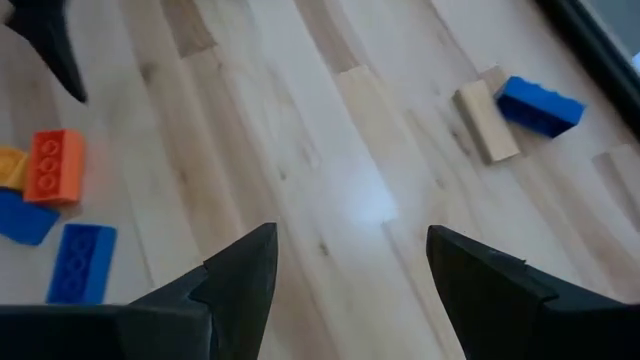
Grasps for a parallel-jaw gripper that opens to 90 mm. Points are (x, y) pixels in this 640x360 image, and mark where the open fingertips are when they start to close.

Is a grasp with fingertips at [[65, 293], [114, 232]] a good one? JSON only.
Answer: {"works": false, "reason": "too_narrow"}

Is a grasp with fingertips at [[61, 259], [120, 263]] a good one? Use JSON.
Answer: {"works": true}

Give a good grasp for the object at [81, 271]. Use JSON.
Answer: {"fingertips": [[69, 314], [93, 210]]}

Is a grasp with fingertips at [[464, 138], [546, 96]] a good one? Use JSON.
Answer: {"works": true}

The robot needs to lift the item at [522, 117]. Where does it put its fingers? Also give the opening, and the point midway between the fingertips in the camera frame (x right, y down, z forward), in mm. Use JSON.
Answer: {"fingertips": [[503, 73], [530, 143]], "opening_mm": 72, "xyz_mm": [177, -69, 295]}

